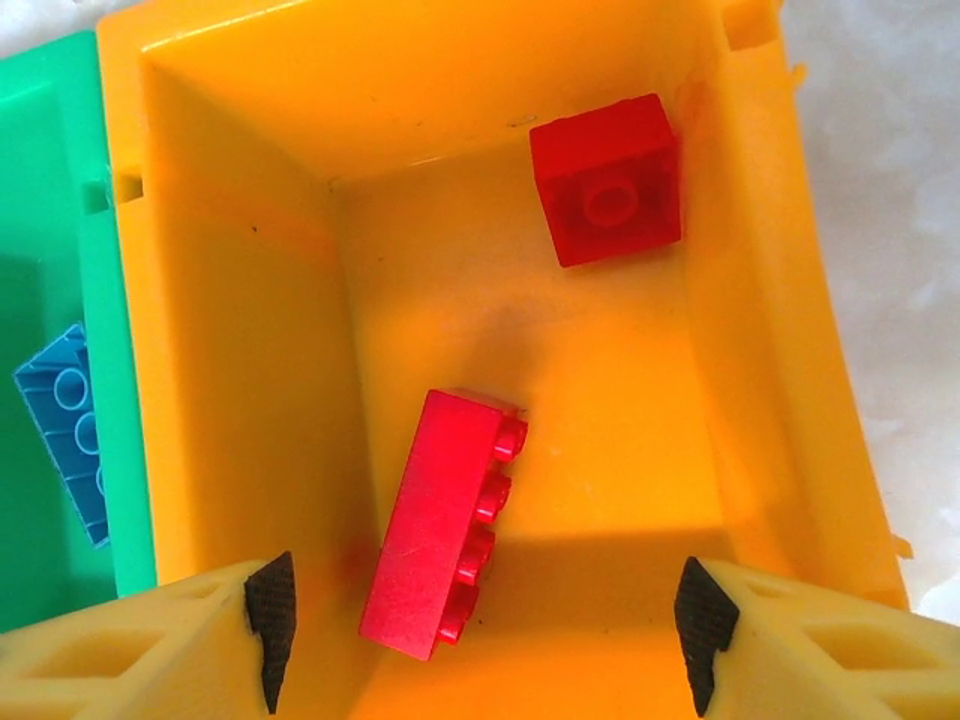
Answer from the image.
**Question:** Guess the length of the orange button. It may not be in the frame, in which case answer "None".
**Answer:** None

